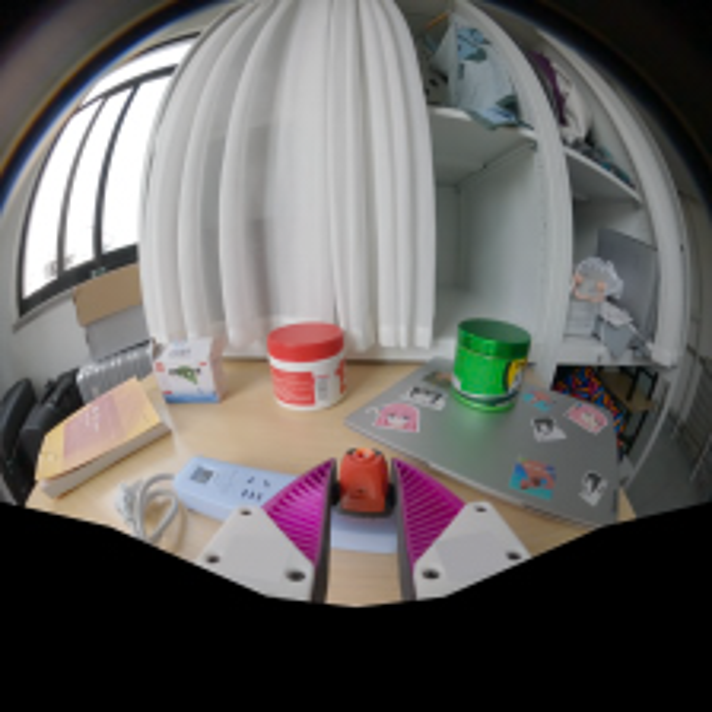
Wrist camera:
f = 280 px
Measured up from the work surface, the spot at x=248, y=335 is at 2.8 inches.
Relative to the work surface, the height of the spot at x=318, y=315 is 3.6 inches.
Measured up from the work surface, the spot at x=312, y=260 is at 6.8 inches.
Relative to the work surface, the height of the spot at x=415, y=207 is 9.6 inches.
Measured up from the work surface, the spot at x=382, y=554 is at 0.0 inches.
